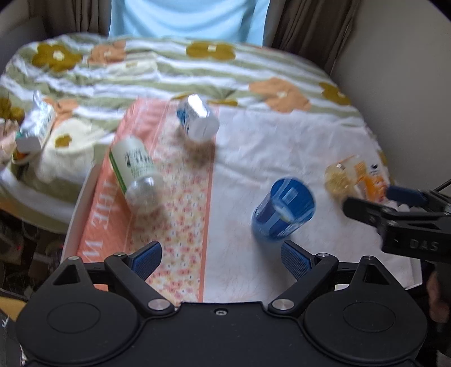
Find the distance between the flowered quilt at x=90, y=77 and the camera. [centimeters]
Around 74.7 cm.
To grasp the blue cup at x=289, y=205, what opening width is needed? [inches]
Approximately 2.4 in.
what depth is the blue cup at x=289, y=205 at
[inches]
The depth is 11.1 in.
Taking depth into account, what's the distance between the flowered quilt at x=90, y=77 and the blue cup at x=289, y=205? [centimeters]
About 104.6 cm, straight-line.
